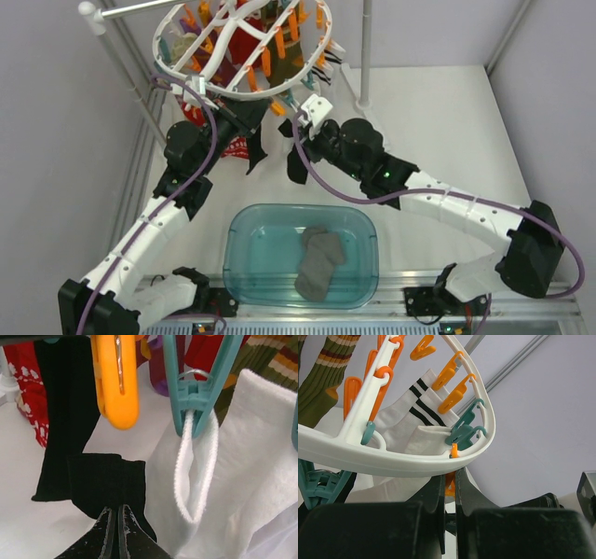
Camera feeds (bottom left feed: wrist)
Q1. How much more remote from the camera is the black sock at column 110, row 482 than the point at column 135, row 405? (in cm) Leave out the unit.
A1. 3.5

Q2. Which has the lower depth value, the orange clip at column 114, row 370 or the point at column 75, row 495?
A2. orange clip at column 114, row 370

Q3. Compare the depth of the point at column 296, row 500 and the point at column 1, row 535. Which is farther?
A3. point at column 1, row 535

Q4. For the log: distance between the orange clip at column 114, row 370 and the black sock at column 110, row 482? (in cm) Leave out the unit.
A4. 6.3

